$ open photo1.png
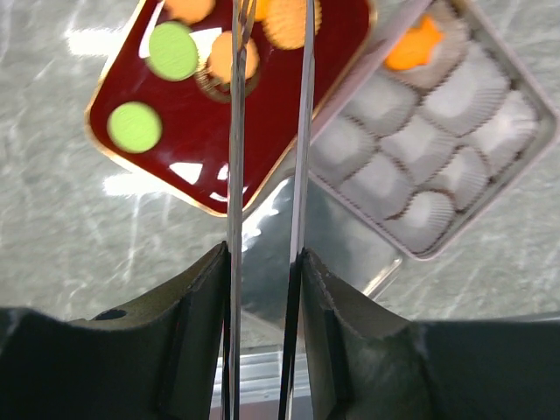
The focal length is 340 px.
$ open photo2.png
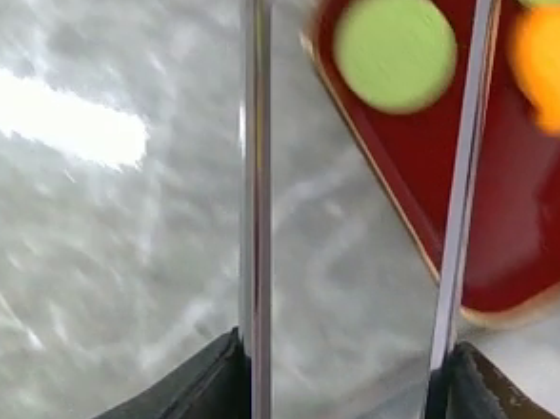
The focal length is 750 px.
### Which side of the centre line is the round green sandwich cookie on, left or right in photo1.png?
Left.

